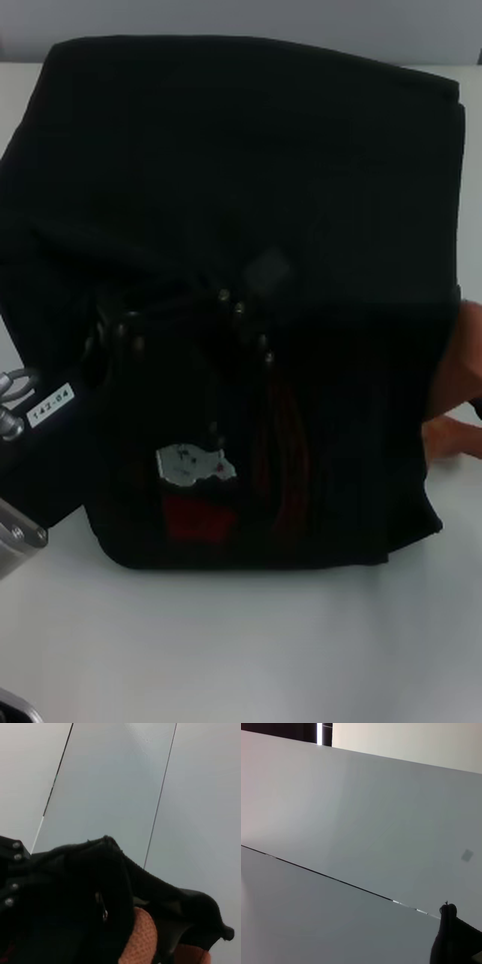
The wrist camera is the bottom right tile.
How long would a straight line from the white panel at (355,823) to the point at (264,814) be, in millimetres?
about 321 mm
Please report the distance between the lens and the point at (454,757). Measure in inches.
about 55.1 in
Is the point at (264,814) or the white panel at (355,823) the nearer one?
the white panel at (355,823)
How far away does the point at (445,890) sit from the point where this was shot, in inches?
about 30.3 in
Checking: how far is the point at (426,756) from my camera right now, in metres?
about 1.470 m
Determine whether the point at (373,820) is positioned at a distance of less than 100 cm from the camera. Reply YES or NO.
YES
